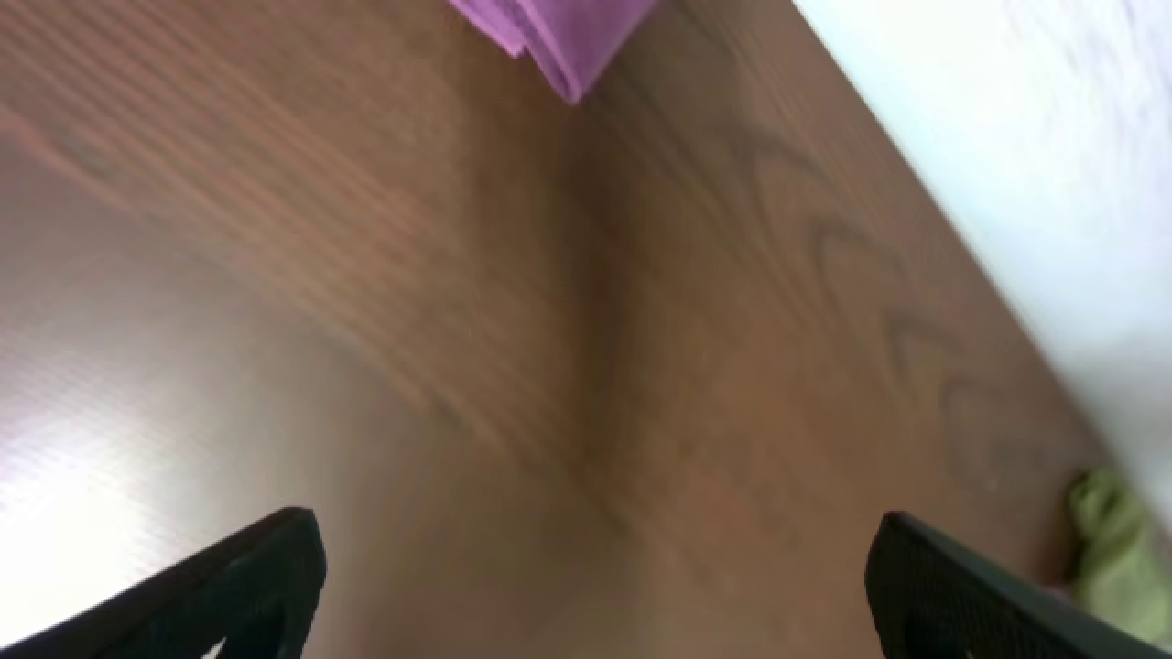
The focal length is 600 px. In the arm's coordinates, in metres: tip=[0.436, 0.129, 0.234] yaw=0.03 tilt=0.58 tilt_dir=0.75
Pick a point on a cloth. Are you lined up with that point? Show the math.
Cloth: pixel (572, 33)
Spot straight below the gripper: (385, 358)
Offset right in the image ≈ 0.090 m
Offset up in the image ≈ 0.167 m
Image right, in the arm's axes = (cos(yaw), sin(yaw)) = (cos(0.03), sin(0.03)) = (1.000, 0.030)
Image up, in the arm's axes = (-sin(yaw), cos(yaw)) = (-0.030, 1.000)
Move = offset right * image right + offset up * image up = 0.090 * (1.000, 0.030) + 0.167 * (-0.030, 1.000) = (0.085, 0.170) m
New position = tip + move = (0.436, 0.129) + (0.085, 0.170) = (0.521, 0.299) m
Distance to move = sqrt(0.085^2 + 0.170^2) = 0.190 m
Lined up (within 0.02 m)? 0.190 >= 0.02, so no
